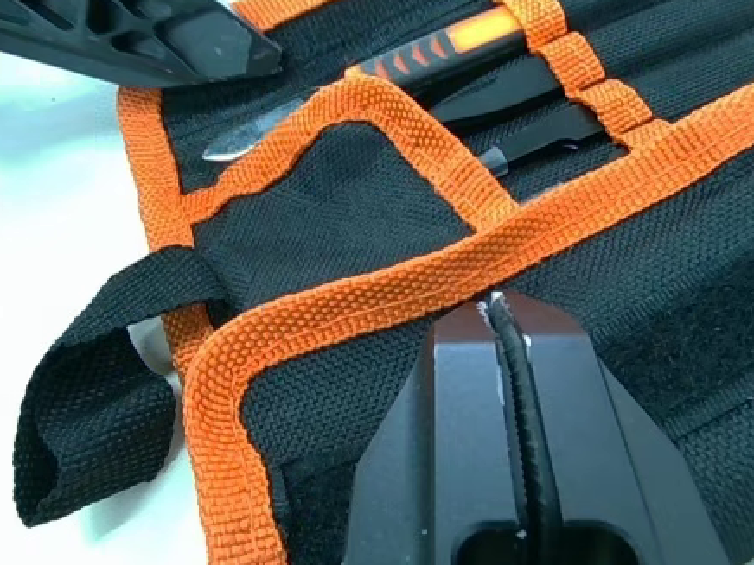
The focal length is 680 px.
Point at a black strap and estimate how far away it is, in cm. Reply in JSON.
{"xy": [89, 410], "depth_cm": 11.0}
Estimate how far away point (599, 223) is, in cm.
11.8
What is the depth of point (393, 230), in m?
0.134
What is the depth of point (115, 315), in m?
0.114
